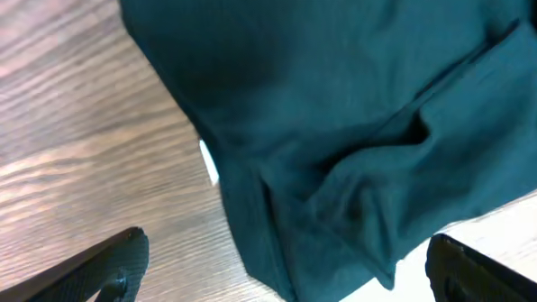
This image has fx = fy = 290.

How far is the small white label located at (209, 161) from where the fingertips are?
9.8 cm.
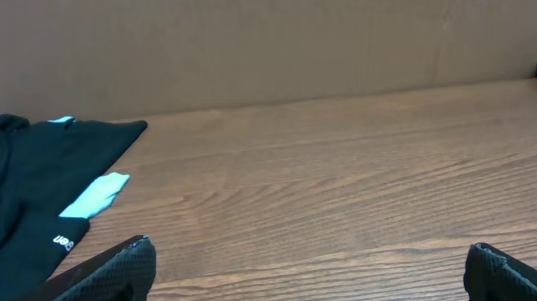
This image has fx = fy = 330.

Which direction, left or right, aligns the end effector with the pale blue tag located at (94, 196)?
Left.
